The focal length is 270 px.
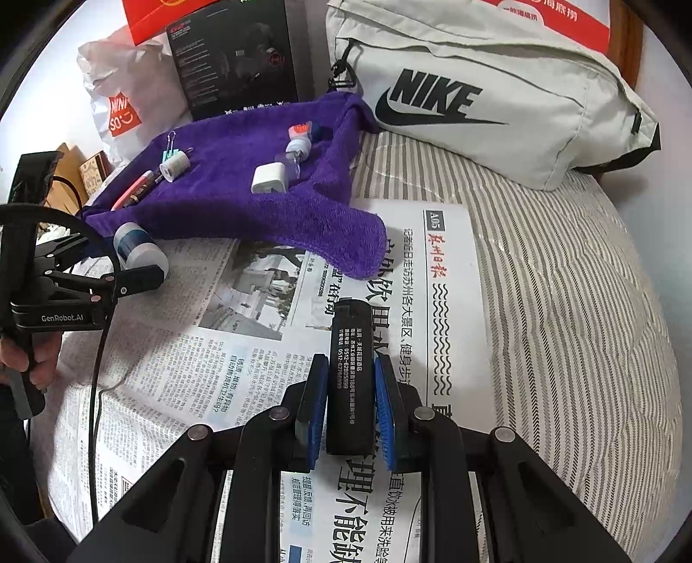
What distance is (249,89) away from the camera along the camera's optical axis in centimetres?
30.5

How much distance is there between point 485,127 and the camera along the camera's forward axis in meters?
0.193

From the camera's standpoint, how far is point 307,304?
0.518ft

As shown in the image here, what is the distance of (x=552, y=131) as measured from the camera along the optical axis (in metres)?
0.152

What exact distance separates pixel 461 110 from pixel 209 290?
268 millimetres

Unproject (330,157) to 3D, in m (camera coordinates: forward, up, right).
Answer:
(0.183, 0.105, -0.016)

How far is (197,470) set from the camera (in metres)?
0.050

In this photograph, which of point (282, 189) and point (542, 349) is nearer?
point (542, 349)

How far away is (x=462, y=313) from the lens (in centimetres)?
14.6

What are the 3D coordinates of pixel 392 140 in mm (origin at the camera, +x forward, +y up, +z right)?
(266, 178, 47)

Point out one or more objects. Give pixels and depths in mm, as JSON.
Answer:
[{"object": "newspaper", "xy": [435, 221], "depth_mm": 180}]

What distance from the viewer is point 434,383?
0.413 ft

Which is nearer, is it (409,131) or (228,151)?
(409,131)

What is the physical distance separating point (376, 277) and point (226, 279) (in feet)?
0.338

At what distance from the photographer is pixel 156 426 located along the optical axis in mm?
110

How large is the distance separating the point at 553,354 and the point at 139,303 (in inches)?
11.92

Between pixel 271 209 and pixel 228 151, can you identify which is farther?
pixel 228 151

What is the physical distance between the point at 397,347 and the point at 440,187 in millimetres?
156
